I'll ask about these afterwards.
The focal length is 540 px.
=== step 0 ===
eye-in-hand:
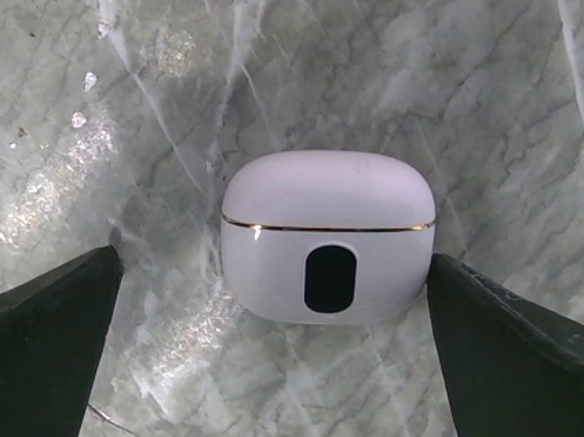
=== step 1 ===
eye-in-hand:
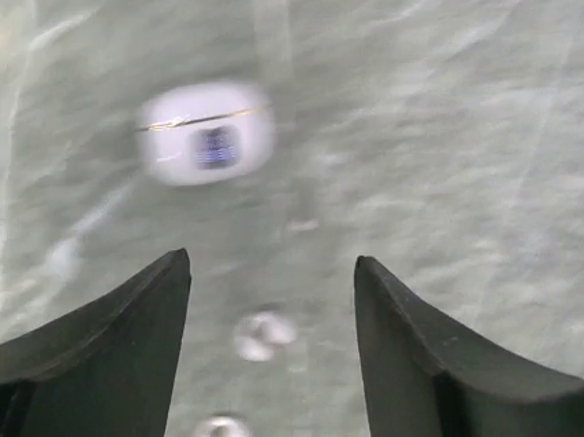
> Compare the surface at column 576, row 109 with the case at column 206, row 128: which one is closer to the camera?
the case at column 206, row 128
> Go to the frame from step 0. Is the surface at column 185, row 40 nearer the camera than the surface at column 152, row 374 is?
yes
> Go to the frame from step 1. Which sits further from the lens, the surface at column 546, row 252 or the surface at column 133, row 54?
the surface at column 546, row 252
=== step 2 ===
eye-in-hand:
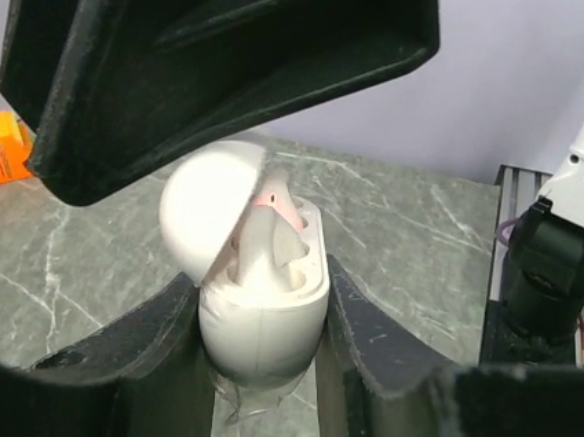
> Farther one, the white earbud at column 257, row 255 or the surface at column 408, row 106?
the surface at column 408, row 106
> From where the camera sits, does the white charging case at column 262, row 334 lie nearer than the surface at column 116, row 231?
yes
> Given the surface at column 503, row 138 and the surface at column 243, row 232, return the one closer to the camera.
the surface at column 243, row 232
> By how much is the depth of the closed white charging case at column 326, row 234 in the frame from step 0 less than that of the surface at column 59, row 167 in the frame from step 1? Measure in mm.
106 millimetres
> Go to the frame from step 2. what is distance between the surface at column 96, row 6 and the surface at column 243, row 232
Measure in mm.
47 millimetres
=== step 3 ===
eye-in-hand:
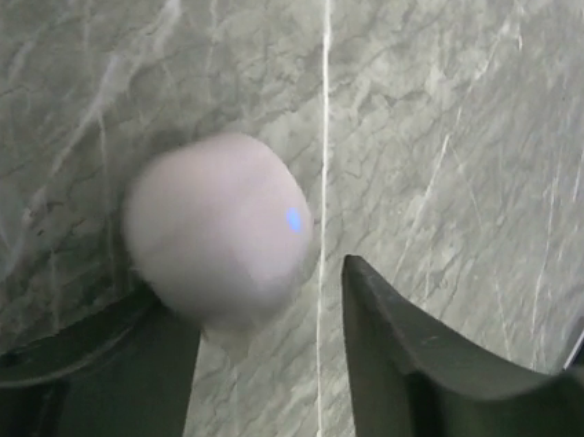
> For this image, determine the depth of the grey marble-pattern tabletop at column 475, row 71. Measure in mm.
250 millimetres
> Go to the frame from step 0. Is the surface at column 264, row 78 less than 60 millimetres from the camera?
no
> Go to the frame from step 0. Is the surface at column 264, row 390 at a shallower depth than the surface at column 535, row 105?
no
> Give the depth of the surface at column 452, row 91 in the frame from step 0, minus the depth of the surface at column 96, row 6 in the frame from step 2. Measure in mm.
60 millimetres
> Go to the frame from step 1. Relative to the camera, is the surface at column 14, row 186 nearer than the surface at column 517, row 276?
yes
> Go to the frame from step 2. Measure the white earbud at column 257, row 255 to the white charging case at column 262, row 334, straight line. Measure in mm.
19 millimetres
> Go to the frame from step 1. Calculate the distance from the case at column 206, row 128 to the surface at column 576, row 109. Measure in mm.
264 millimetres
